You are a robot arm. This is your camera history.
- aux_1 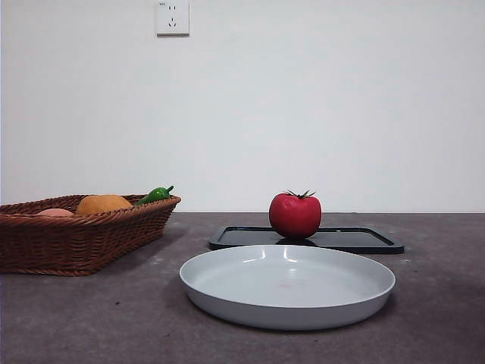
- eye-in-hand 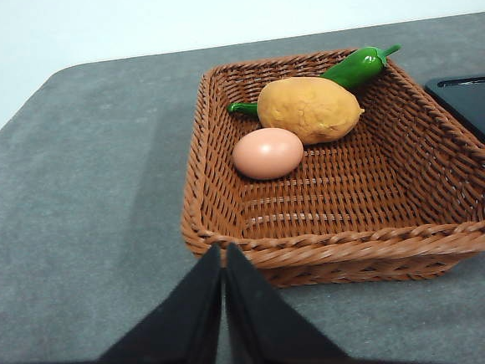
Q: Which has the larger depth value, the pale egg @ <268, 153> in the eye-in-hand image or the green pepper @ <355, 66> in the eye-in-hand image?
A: The green pepper.
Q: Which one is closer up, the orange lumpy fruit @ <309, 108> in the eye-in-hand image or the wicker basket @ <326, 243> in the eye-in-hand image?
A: The wicker basket.
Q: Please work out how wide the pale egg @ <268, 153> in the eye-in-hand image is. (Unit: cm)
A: 5.9cm.
